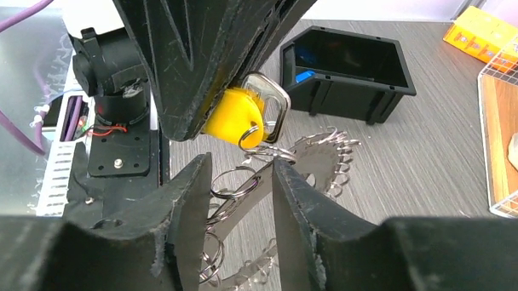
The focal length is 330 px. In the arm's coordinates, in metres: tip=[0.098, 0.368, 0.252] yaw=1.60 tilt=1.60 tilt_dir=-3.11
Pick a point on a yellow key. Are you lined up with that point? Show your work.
Yellow key: at (238, 112)
Where the gripper would land if it went straight down: (240, 165)
Gap right in the image ≈ -0.005 m
Gap up in the image ≈ -0.004 m
Image right, in the arm's axes = (cos(yaw), sin(yaw)) = (cos(1.60), sin(1.60)) = (-0.029, 1.000)
Image up, in the arm's axes = (-sin(yaw), cos(yaw)) = (-1.000, -0.029)
Move = gap right * image right + gap up * image up = -0.005 * (-0.029, 1.000) + (-0.004) * (-1.000, -0.029) = (0.004, -0.005) m
Goal = tip + move = (0.098, 0.368) + (0.004, -0.005) = (0.102, 0.363) m
Length of the move = sqrt(0.004^2 + (-0.005)^2) = 0.006 m
Lined up (within 0.02 m)? 0.006 < 0.02, so yes
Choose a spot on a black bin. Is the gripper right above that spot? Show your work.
Black bin: at (342, 62)
Where the gripper would land if it went straight down: (240, 165)
Gap right in the image ≈ 0.187 m
Gap up in the image ≈ 0.357 m
Image right, in the arm's axes = (cos(yaw), sin(yaw)) = (cos(1.60), sin(1.60)) = (-0.029, 1.000)
Image up, in the arm's axes = (-sin(yaw), cos(yaw)) = (-1.000, -0.029)
Move = gap right * image right + gap up * image up = 0.187 * (-0.029, 1.000) + 0.357 * (-1.000, -0.029) = (-0.362, 0.177) m
Goal = tip + move = (0.098, 0.368) + (-0.362, 0.177) = (-0.264, 0.545) m
Length of the move = sqrt((-0.362)^2 + 0.177^2) = 0.403 m
Lined up (within 0.02 m)? 0.403 >= 0.02, so no
